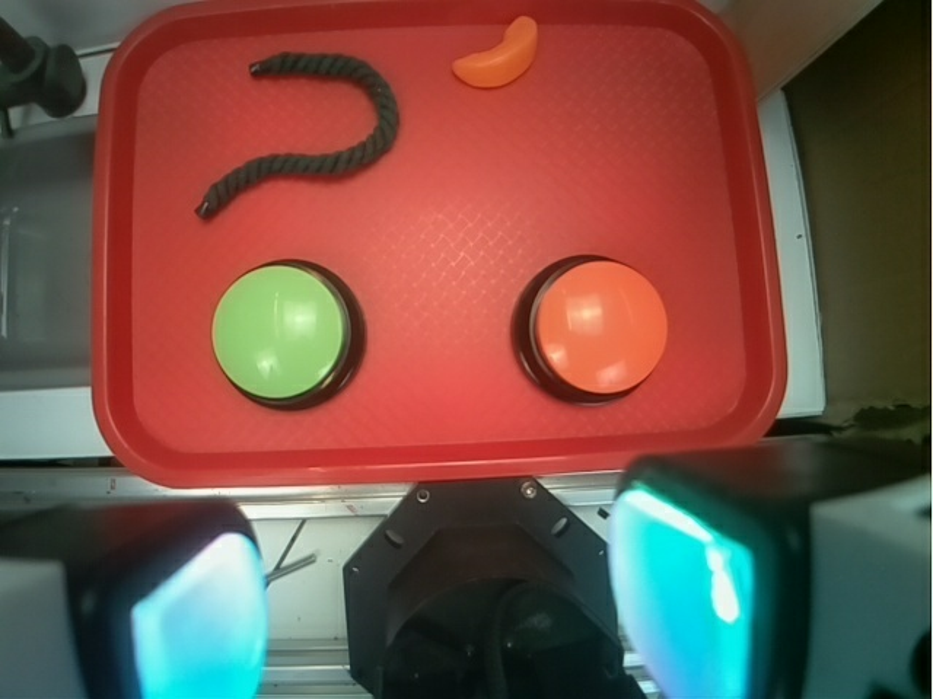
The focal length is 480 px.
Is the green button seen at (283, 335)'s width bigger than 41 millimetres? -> Yep
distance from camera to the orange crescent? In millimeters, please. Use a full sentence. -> The orange crescent lies at roughly 285 millimetres from the camera.
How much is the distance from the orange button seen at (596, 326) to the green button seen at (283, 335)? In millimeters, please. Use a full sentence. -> Going straight from the orange button seen at (596, 326) to the green button seen at (283, 335) covers 163 millimetres.
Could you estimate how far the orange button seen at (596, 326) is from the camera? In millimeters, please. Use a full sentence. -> As far as I can tell, the orange button seen at (596, 326) is 254 millimetres from the camera.
